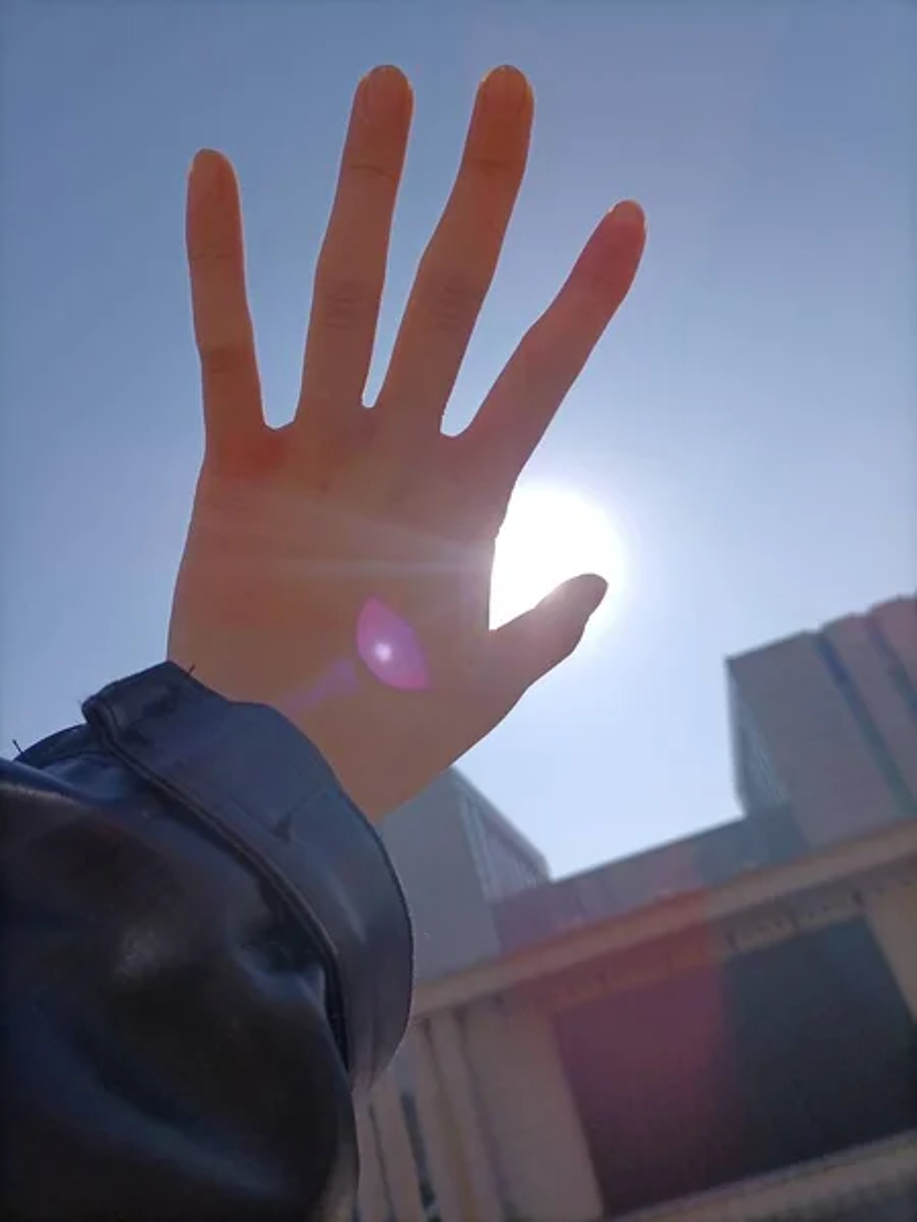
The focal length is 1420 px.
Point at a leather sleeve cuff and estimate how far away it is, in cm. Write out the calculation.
Location: (280, 838)
Opposite edges: (149, 671), (406, 1021)
Size in the image = √((406 - 149)² + (1021 - 671)²) = 434 px
Actual size ≈ 10.5 cm
Distance from the camera = focal length · actual size / size in the image = 1420 · 10.5 / 434 = 34.4 cm
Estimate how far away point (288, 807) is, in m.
0.342
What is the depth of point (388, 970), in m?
0.347
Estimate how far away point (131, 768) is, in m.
0.341
